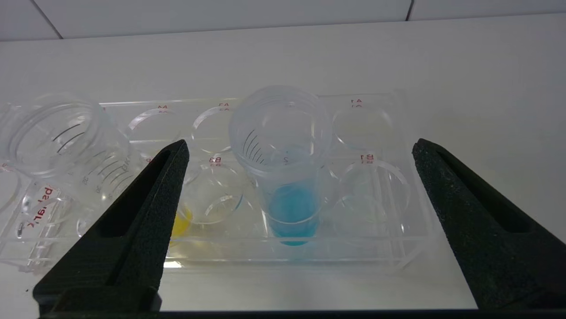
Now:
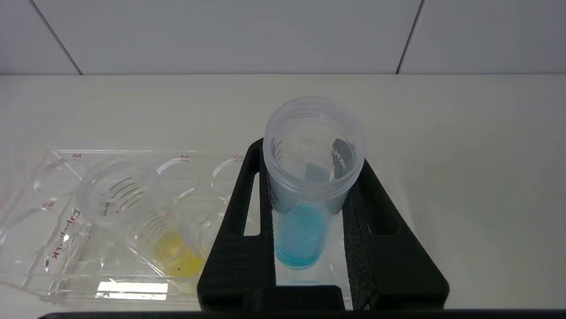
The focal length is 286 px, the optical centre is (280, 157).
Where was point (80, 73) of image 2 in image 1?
[61, 37]
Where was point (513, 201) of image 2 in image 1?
[552, 154]
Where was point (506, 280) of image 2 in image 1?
hidden
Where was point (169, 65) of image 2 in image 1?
[157, 21]
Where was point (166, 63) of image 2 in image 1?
[154, 18]
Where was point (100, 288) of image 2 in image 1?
hidden
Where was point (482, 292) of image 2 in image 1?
hidden
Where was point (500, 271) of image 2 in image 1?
hidden
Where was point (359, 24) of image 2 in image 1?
out of view
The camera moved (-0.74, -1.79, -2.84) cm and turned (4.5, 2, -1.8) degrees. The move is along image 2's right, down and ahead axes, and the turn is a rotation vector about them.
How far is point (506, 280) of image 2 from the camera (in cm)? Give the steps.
Same point in image 1: hidden, so can't triangulate
Depth by eye ≈ 21.5 cm
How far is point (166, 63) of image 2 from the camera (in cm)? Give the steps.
Same point in image 1: (154, 18)
Lens distortion: small
Without the rotation = (154, 18) rotated by (-4.5, -2, 1.8) degrees = (151, 39)
Disparity in y = 39 − 63 = -24 px
Pixels from centre = 39 − 157 = -118 px
Depth = (focal length × move down − pixels from centre × move ahead) ÷ disparity = (286 × (-1.79) − (-118) × (-2.84)) ÷ (-24) = (-511.94 − 335.12) ÷ (-24) = -847.06 ÷ (-24) = 35.3 cm
